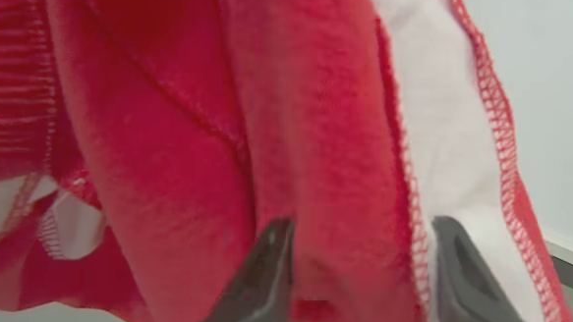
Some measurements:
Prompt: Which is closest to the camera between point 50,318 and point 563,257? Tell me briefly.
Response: Comparing how far point 50,318 and point 563,257 are from the camera, the nearer is point 563,257.

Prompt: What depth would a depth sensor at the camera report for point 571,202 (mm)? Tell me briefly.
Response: The camera sees point 571,202 at a depth of 570 millimetres.

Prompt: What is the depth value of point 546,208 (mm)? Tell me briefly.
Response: Point 546,208 has a depth from the camera of 597 millimetres.

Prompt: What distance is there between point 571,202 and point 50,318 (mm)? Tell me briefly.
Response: A string stretched from point 571,202 to point 50,318 would measure 701 millimetres.

